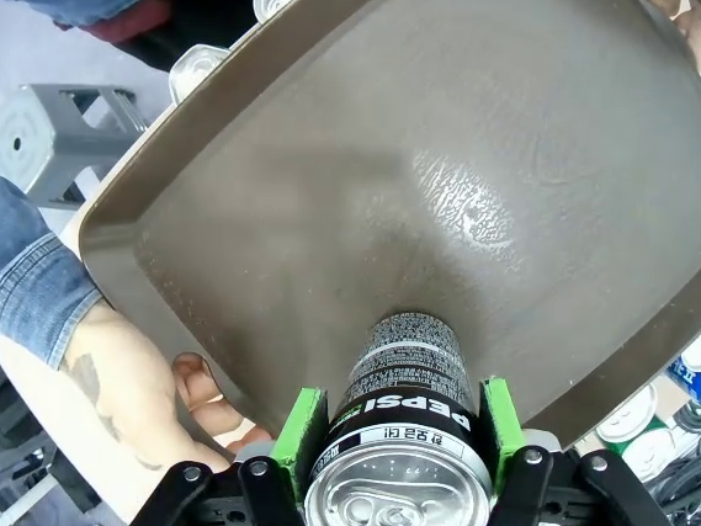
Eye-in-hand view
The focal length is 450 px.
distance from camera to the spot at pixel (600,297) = 227 millimetres
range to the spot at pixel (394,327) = 196 millimetres
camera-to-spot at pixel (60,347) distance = 190 millimetres
